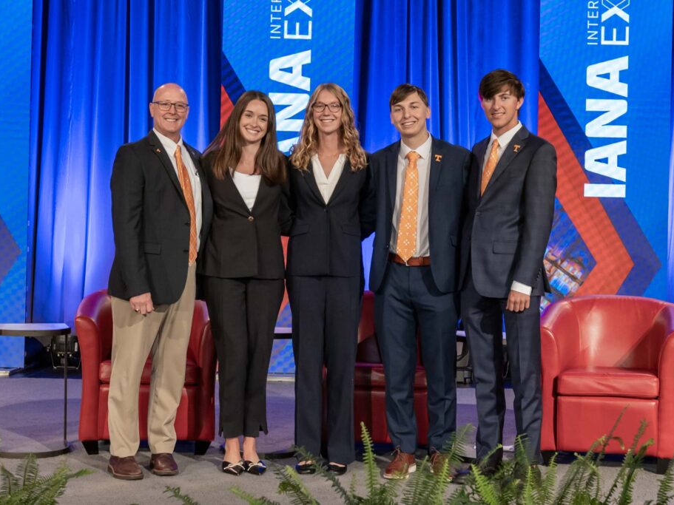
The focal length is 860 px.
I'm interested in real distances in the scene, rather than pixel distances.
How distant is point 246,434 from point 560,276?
10.7ft

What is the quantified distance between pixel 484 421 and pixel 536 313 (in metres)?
0.48

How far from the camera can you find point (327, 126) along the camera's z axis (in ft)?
11.5

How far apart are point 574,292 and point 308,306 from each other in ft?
10.2

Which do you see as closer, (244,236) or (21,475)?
(21,475)

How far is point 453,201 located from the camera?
3.49 m

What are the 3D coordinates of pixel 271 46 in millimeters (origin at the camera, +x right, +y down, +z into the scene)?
(-461, -1441, 6055)

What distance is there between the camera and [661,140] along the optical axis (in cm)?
598

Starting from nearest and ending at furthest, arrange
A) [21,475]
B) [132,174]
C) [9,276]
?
[21,475], [132,174], [9,276]

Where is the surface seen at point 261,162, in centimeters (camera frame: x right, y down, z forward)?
(-31, -37, 354)

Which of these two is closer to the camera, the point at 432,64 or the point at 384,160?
the point at 384,160

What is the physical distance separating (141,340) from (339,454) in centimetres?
94

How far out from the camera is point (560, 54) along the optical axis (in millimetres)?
6068

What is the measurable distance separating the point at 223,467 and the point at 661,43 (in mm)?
4343

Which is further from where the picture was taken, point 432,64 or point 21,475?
point 432,64

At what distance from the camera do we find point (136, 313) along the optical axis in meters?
3.44

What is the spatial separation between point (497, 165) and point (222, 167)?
110cm

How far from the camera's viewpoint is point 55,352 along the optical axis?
247 inches

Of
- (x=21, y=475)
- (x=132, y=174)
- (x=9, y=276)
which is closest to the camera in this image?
(x=21, y=475)

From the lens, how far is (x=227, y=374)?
354cm

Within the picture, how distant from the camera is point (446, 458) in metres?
1.15

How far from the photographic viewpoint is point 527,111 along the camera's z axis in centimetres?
616

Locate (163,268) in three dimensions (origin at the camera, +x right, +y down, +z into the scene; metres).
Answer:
(-0.68, 0.06, 3.40)
